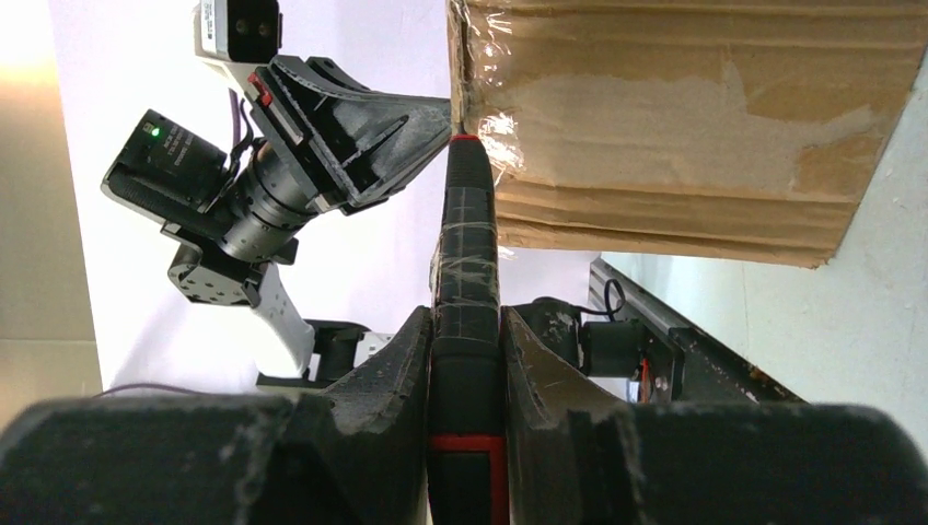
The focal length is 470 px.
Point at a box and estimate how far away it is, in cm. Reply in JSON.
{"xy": [681, 120], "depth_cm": 21.0}
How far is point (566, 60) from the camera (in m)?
0.207
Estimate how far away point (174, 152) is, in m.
0.302
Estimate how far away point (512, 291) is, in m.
0.850
